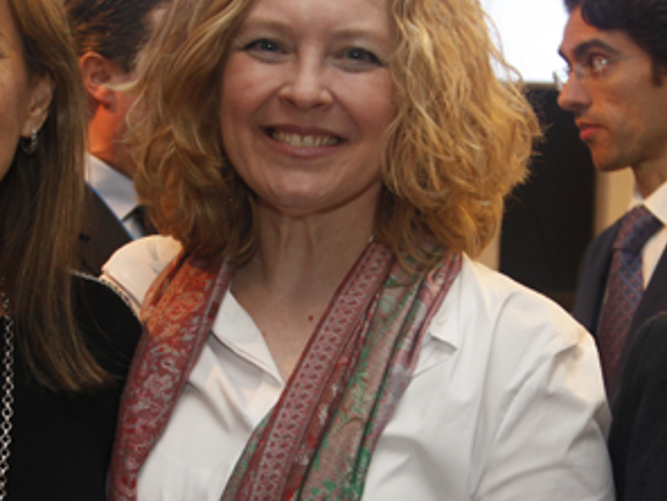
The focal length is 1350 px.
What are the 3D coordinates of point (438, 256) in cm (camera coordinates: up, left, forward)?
(-1, -14, 176)

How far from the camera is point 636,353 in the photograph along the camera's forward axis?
1.79 metres

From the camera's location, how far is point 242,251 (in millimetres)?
1842

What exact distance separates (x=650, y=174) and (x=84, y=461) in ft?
6.63

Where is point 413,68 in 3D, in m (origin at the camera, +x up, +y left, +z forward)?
(0.23, -0.10, 1.69)

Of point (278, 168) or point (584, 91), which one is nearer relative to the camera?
point (278, 168)

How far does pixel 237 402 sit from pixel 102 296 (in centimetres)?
27

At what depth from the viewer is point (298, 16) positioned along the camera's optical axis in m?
1.68

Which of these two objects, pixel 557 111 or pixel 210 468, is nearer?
pixel 210 468

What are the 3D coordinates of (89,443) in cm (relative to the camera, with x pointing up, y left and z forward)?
(-23, 30, 164)

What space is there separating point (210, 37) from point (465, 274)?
0.44 metres

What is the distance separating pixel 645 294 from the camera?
2815mm

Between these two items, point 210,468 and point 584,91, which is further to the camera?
point 584,91

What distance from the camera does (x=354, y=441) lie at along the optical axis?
1.58m

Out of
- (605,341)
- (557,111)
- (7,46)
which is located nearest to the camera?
(7,46)

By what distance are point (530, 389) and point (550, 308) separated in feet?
0.45

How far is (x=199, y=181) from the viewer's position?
5.90 ft

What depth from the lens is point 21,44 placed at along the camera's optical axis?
1632 mm

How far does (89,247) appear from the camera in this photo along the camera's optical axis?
2574mm

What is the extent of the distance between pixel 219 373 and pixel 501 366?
356 mm

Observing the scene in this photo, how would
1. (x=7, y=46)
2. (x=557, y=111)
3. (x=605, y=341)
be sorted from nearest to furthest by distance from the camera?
(x=7, y=46) < (x=605, y=341) < (x=557, y=111)

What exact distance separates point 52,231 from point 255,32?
0.36m

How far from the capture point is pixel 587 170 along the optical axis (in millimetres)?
8312
